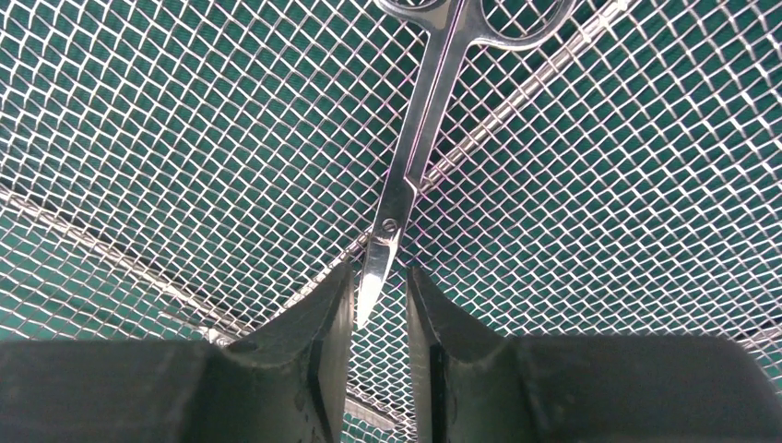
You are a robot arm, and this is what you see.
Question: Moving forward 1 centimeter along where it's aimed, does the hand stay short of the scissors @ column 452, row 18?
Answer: yes

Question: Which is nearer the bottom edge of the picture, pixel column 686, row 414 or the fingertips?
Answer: pixel column 686, row 414

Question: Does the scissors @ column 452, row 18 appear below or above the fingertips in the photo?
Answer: above

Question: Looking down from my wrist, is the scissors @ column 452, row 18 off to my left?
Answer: no

